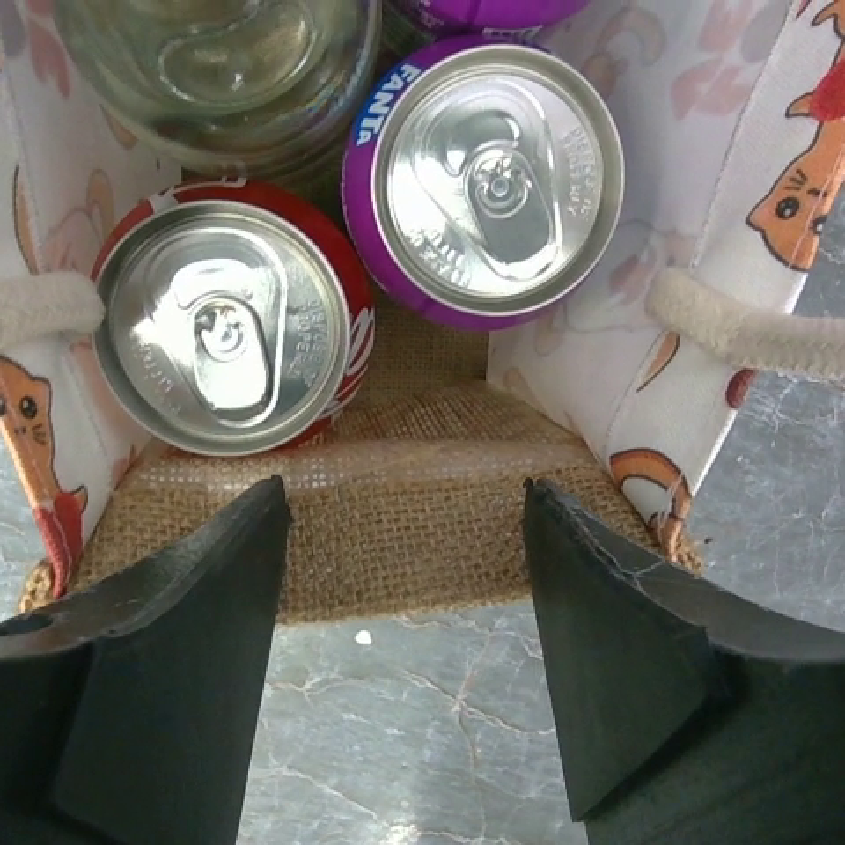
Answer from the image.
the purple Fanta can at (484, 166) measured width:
62 mm
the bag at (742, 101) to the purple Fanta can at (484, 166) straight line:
58 mm
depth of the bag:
149 mm
